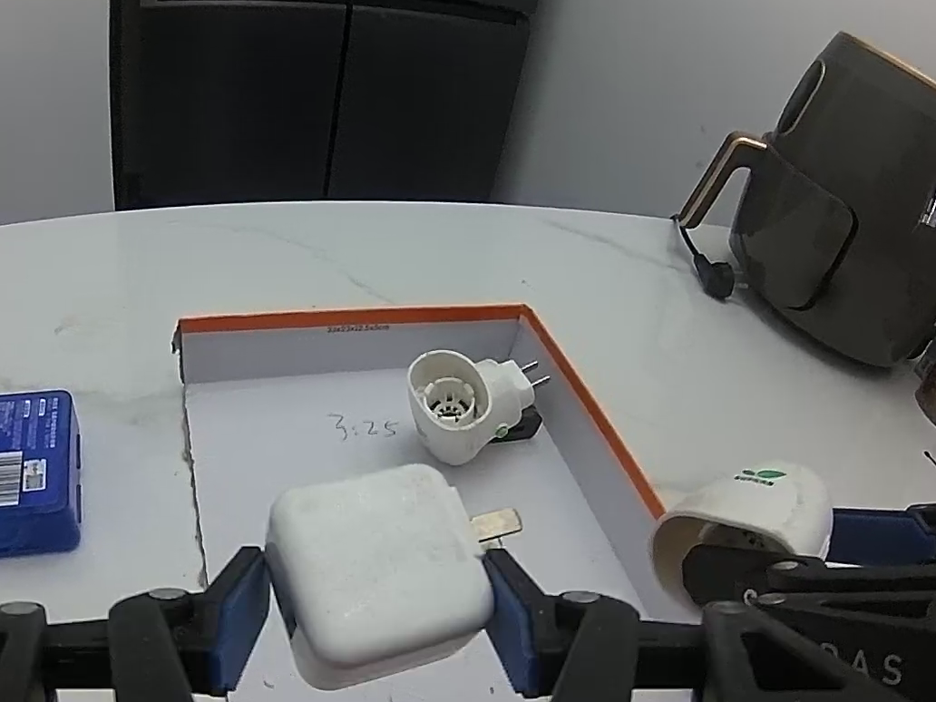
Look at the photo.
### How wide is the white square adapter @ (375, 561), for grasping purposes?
My estimate is 4.2 centimeters.

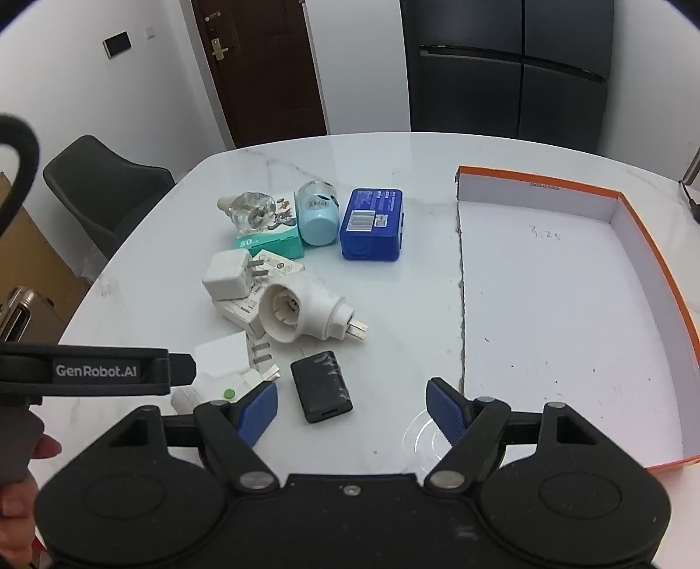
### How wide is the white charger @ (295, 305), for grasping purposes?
My estimate is 4.4 centimeters.

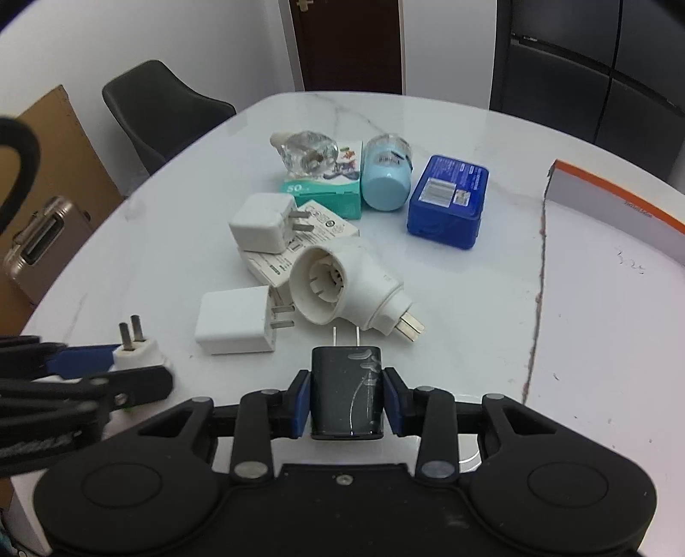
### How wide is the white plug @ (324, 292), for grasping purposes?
My estimate is 4.7 centimeters.

